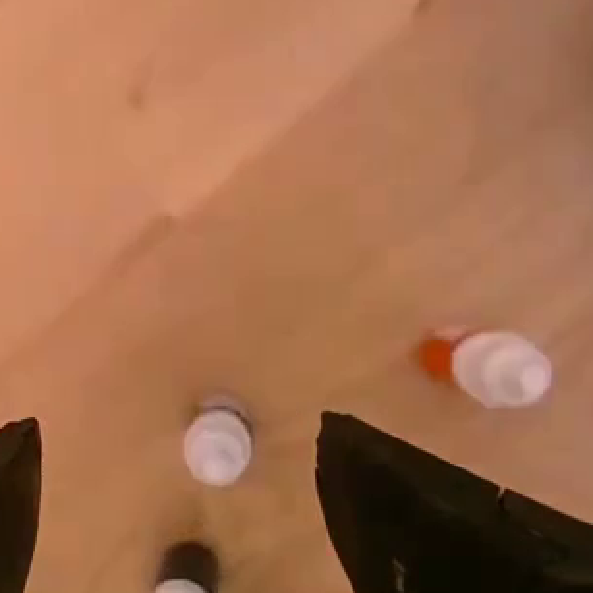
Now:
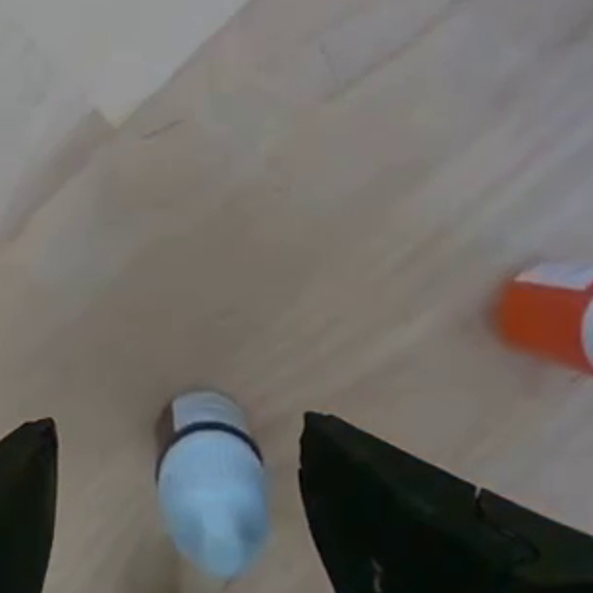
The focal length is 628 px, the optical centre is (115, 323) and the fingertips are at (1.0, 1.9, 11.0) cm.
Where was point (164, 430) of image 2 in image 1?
[194, 413]
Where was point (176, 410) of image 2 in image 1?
[203, 399]
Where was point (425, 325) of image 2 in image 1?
[374, 358]
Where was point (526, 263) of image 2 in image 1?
[441, 322]
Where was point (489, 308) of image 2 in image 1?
[417, 350]
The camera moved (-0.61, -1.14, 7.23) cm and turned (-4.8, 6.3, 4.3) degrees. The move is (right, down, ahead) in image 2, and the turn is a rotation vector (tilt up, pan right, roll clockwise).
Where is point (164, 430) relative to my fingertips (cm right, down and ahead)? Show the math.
Match in image 1: (194, 413)
Lens distortion: small
Corrected for the turn = (194, 413) rotated by (4.8, -6.3, -4.3) degrees = (129, 356)
Disparity in y = 356 - 430 = -74 px
Pixels from centre = 356 - 323 = 33 px
Depth = (focal length · move down - pixels from centre · move ahead) / disparity = (628 · (-1.14) - 33 · 7.23) / (-74) = (-715.92 - 238.59) / (-74) = -954.51 / (-74) = 12.9 cm
Right of the camera = (x - centre x) · depth / focal length = (164 - 115) · 12.9 / 628 = 1.0 cm
Down from the camera = (y - centre y) · depth / focal length = (430 - 323) · 12.9 / 628 = 2.2 cm
From the fingertips = (right, down, depth) - fingertips = (1.0, 2.2, 12.9) - (1.0, 1.9, 11.0) = (0.0, 0.3, 1.9) cm
Between the fingers? no
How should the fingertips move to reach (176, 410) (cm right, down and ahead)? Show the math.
Match in image 1: (203, 399)
Lens distortion: small
Corrected for the turn = (203, 399) rotated by (4.8, -6.3, -4.3) degrees = (136, 341)
Disparity in y = 341 - 410 = -69 px
Pixels from centre = 341 - 323 = 18 px
Depth = (focal length · move down - pixels from centre · move ahead) / disparity = (628 · (-1.14) - 18 · 7.23) / (-69) = (-715.92 - 130.14) / (-69) = -846.06 / (-69) = 12.3 cm
Right of the camera = (x - centre x) · depth / focal length = (176 - 115) · 12.3 / 628 = 1.2 cm
Down from the camera = (y - centre y) · depth / focal length = (410 - 323) · 12.3 / 628 = 1.7 cm
From the fingertips = (right, down, depth) - fingertips = (1.2, 1.7, 12.3) - (1.0, 1.9, 11.0) = (0.2, -0.2, 1.3) cm
Between the fingers? maybe
